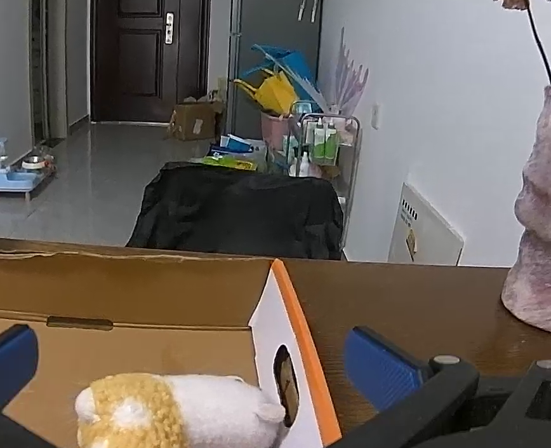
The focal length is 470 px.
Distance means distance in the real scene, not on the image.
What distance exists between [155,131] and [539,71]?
3944 millimetres

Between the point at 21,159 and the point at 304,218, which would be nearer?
the point at 304,218

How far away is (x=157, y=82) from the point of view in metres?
4.41

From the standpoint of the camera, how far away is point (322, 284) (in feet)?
1.62

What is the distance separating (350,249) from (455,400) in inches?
76.74

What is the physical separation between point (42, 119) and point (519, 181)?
11.425ft

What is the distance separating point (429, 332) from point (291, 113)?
6.260 ft

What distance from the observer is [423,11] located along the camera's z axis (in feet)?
4.22

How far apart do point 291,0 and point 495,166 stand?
2.12 metres

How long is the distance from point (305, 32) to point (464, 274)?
250.5 centimetres

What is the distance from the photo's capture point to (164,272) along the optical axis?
1.198 ft

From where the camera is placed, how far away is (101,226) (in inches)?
93.05

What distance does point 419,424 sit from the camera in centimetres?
7.1

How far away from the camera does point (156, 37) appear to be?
13.887ft

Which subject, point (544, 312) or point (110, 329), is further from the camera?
point (544, 312)

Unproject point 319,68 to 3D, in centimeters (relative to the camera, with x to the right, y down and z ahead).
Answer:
(28.9, -93.9, 277.6)

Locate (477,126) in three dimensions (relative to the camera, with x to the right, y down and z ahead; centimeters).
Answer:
(47.9, -22.1, 101.9)

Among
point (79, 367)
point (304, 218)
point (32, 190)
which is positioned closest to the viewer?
point (79, 367)

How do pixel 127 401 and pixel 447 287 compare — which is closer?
pixel 127 401

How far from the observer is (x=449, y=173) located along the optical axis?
3.806 ft

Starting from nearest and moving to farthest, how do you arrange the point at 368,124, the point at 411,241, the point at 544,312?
the point at 544,312 < the point at 411,241 < the point at 368,124

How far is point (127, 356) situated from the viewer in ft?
1.14

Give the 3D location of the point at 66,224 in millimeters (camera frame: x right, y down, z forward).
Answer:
(-1108, 2, 2355)
